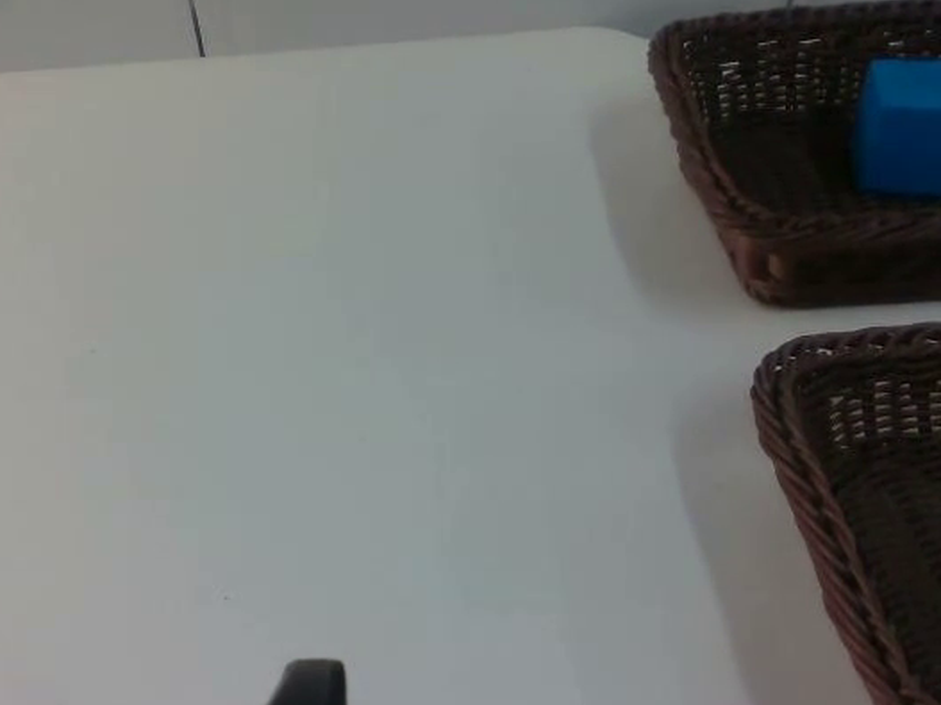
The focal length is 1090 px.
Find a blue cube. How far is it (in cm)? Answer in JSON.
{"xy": [899, 109], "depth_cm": 54.7}
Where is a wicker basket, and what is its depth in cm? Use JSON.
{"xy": [759, 88], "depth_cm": 62.2}
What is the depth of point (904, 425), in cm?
47.5
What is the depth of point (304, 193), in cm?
64.6
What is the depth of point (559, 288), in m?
0.581
